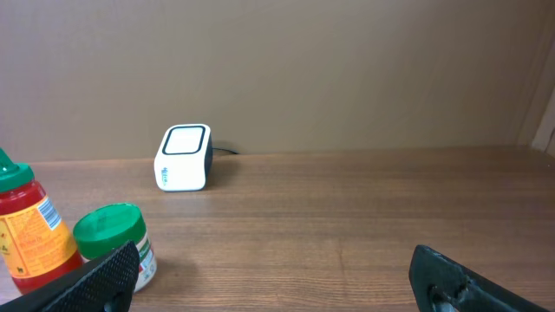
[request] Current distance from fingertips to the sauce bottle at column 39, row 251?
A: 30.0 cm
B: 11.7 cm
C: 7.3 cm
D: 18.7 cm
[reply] A
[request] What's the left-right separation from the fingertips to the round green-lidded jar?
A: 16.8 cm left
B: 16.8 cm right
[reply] A
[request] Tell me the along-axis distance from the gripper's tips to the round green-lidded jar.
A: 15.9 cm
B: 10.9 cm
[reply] A
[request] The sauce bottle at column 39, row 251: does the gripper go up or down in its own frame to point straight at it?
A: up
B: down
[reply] B
